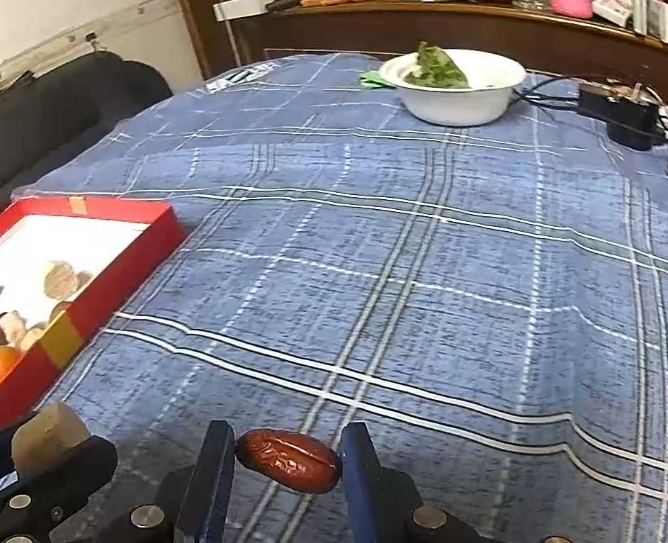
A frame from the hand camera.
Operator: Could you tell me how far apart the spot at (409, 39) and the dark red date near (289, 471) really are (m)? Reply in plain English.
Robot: A string stretched from the spot at (409, 39) to the dark red date near (289, 471) would measure 0.89 meters.
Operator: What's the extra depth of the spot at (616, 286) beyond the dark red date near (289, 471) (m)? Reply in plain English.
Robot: Taking the dark red date near (289, 471) as the reference, the spot at (616, 286) is farther away by 0.12 meters.
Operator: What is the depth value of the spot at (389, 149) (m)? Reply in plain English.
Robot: The range from the camera to the spot at (389, 149) is 0.34 meters.
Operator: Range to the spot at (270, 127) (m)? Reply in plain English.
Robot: The range from the camera to the spot at (270, 127) is 0.47 meters.
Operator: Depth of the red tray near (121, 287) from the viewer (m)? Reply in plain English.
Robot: The picture puts the red tray near (121, 287) at a depth of 0.26 meters.
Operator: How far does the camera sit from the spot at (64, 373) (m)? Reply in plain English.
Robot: The spot at (64, 373) is at a depth of 0.22 meters.
